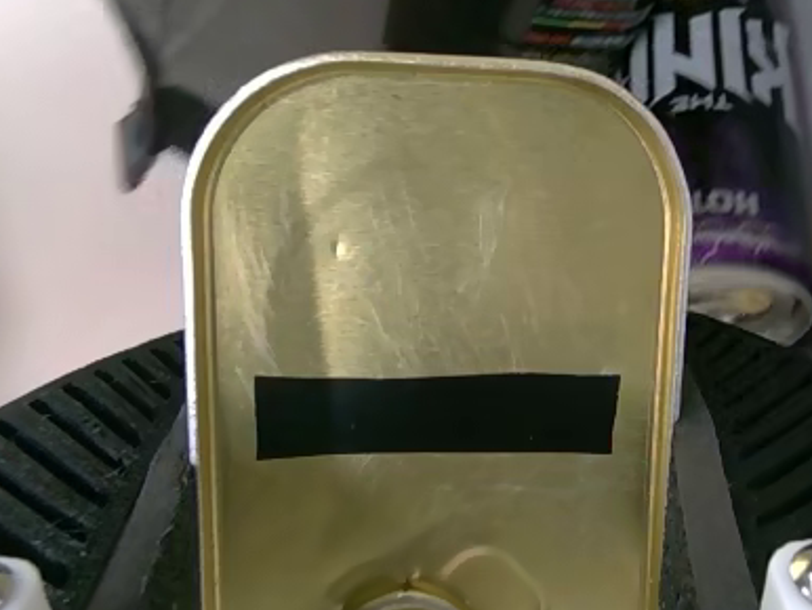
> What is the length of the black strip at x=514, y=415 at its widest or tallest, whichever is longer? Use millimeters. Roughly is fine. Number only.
40
